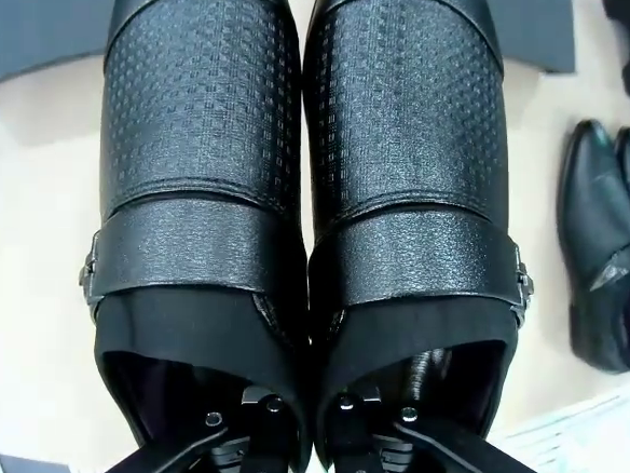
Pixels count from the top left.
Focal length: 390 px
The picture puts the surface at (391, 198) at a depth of 4 inches.
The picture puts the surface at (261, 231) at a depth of 4 inches.
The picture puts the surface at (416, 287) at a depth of 4 inches.
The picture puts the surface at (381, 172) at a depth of 4 inches.
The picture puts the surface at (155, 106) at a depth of 4 inches.
